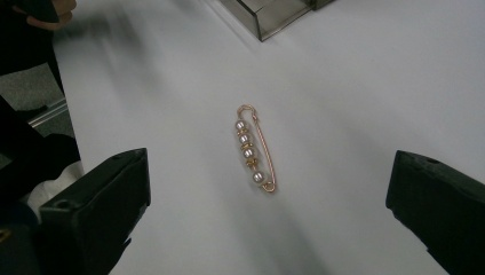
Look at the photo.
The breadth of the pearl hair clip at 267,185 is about 1.9 centimetres.
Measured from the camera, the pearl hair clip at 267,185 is 17.7 centimetres away.
